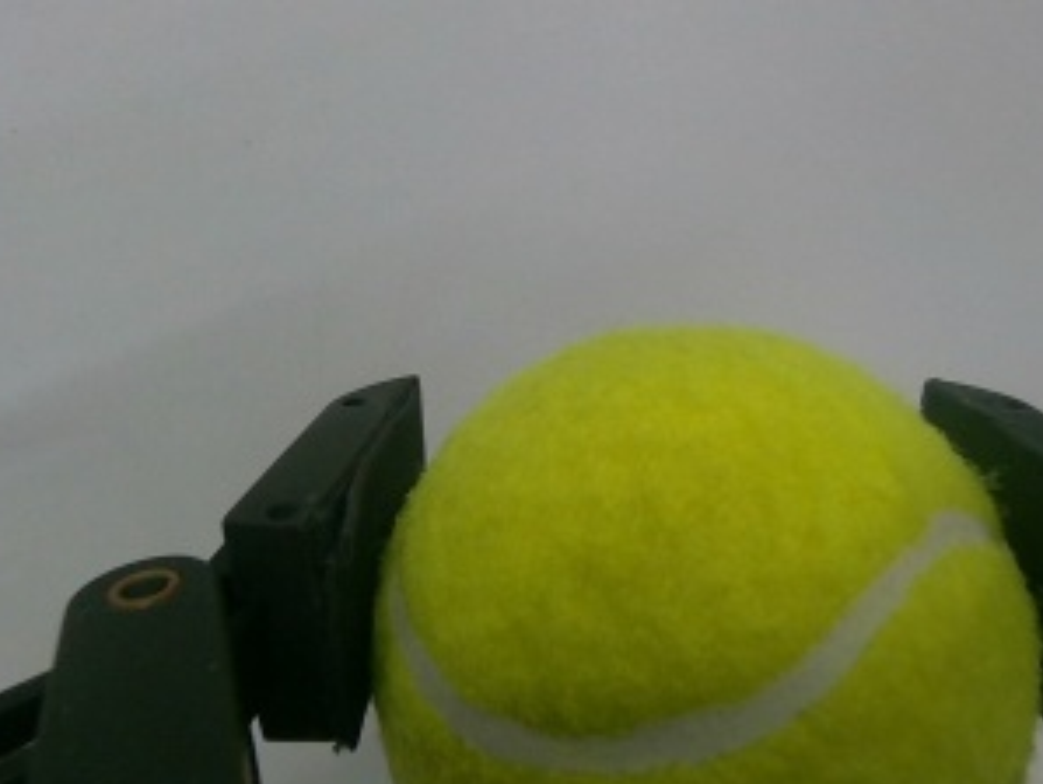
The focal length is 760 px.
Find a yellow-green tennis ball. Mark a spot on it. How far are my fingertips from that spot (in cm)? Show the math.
Where the fingertips would meet: pixel (659, 433), depth ≈ 11.2 cm
Yellow-green tennis ball: pixel (708, 649), depth ≈ 6.0 cm
Forward = object depth − fingertip depth = 6.0 − 11.2 = -5.2 cm
Right of the fingertips ≈ -0.1 cm
Down from the fingertips ≈ 1.6 cm
Distance = √(forward² + right² + down²) = √((-5.2)² + (-0.1)² + 1.6²) = 5.4 cm
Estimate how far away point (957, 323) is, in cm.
21.5
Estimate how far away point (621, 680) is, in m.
0.061
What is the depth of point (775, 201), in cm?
21.4
